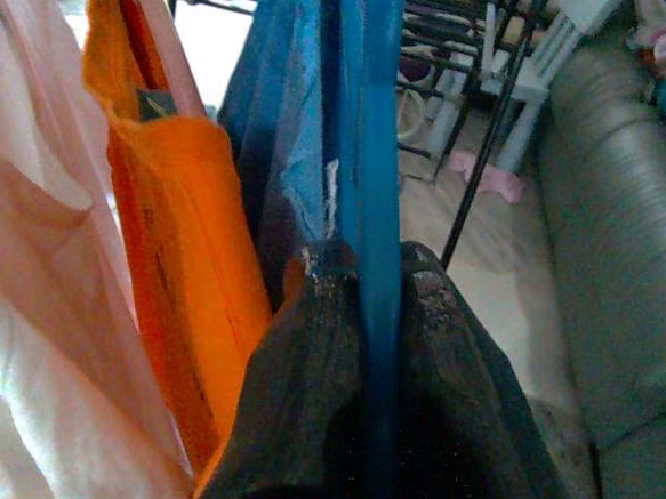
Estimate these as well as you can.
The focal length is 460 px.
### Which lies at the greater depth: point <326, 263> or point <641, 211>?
point <641, 211>

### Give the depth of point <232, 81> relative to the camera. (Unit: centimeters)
16.9 centimeters

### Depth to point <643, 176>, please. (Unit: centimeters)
81.9 centimeters

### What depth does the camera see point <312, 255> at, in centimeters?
8.1 centimeters

